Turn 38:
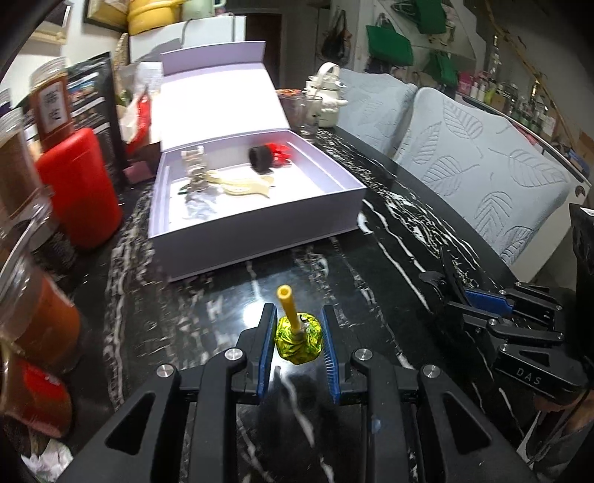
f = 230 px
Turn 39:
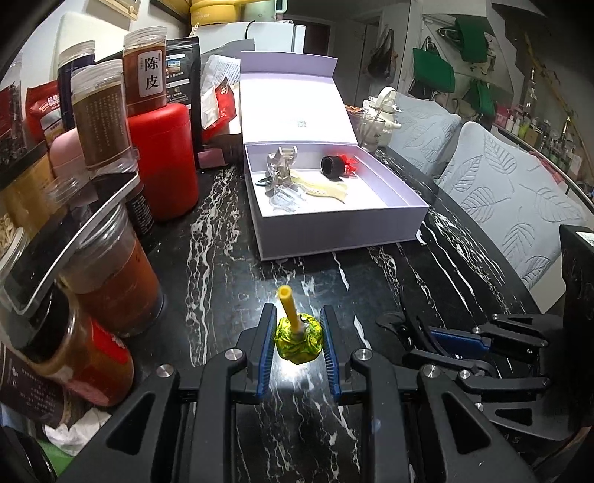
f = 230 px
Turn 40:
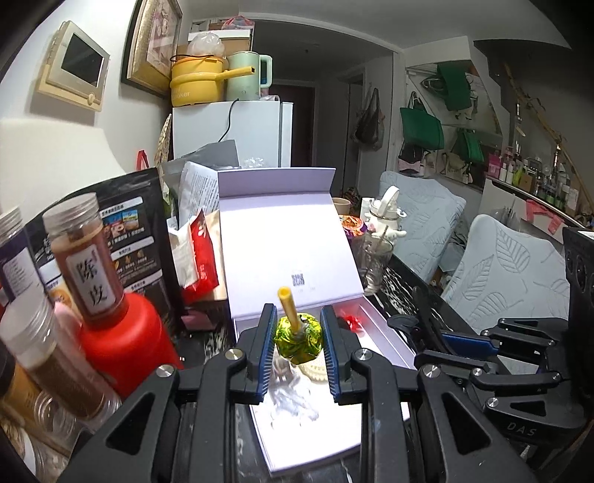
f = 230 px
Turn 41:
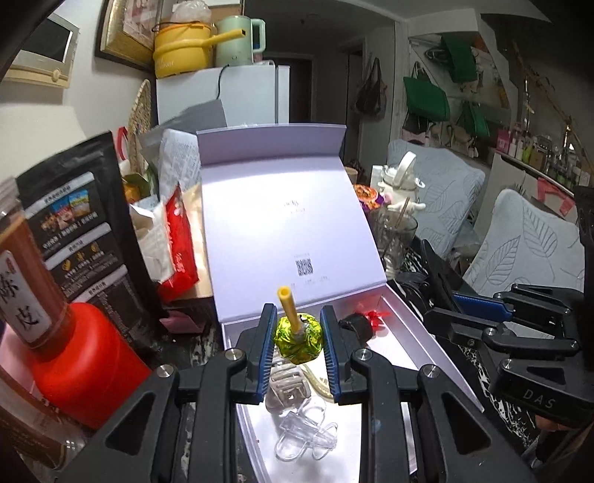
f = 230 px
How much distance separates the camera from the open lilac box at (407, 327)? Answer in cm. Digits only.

25.6

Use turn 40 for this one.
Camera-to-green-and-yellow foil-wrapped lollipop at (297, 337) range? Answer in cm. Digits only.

10.0

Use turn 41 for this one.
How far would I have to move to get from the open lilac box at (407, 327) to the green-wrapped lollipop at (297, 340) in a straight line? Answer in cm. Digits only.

21.9

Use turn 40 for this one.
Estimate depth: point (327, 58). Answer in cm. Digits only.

209.0

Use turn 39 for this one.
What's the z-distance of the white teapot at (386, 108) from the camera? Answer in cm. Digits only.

52.2

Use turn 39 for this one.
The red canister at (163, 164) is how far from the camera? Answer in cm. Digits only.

22.9

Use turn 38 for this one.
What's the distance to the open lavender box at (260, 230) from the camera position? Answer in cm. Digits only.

21.1

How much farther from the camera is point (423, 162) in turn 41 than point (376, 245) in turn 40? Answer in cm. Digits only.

23.1

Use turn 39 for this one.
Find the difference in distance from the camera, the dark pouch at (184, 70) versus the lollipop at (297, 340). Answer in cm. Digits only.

15.3

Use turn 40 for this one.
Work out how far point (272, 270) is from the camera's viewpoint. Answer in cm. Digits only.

35.8

